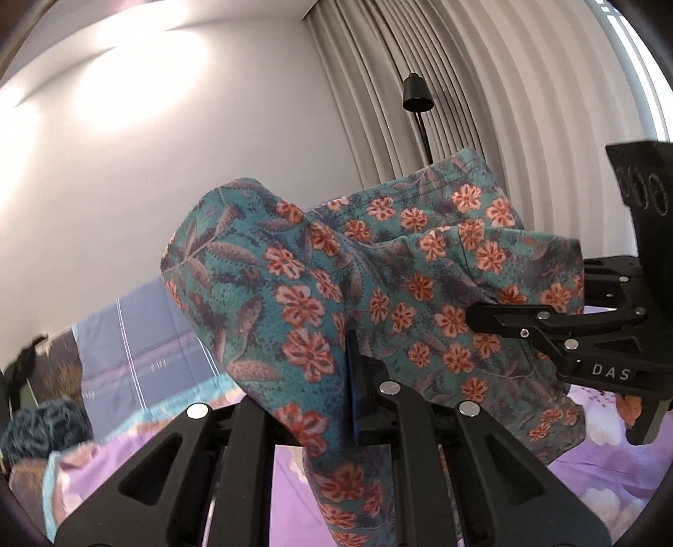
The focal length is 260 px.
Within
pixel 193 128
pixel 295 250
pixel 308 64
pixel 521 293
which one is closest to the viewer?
pixel 295 250

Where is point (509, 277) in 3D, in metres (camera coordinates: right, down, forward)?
(0.101, 0.002, 0.125)

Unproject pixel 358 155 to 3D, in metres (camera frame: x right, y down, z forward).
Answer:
(0.154, -0.733, 1.479)

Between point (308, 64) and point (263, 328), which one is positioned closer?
point (263, 328)

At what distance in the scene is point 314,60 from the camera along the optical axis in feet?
4.265

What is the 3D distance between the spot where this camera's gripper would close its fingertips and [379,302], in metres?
0.032

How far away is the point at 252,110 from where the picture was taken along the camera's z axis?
1157mm

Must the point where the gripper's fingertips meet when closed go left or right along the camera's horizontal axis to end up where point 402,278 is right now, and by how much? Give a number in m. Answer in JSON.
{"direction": "right", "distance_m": 0.040}

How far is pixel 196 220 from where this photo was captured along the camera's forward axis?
0.086m

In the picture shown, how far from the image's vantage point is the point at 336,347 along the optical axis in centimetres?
8.8

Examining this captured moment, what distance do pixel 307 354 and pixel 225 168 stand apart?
1.284 metres

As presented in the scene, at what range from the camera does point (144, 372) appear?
2.199ft

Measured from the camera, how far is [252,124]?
1166mm

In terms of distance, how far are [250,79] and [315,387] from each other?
1.630 m

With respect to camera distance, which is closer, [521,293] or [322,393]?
[322,393]

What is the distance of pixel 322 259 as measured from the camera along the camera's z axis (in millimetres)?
112

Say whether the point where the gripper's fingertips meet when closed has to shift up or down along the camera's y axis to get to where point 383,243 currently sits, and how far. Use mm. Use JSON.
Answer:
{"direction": "up", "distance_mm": 53}

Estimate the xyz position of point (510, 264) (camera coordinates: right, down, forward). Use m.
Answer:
(0.101, -0.006, 0.124)

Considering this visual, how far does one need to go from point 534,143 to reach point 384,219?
3.420 ft

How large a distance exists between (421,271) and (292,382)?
0.326 feet

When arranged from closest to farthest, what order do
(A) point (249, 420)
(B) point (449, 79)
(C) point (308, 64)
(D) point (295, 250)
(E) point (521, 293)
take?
(A) point (249, 420) < (D) point (295, 250) < (E) point (521, 293) < (B) point (449, 79) < (C) point (308, 64)

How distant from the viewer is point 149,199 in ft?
3.097

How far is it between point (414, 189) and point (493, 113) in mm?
1057

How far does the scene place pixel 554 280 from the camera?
10.8 centimetres

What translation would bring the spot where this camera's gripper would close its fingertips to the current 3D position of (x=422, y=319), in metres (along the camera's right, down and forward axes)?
(0.052, -0.008, 0.015)

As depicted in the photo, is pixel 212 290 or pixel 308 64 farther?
pixel 308 64

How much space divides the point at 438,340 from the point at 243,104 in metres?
1.480
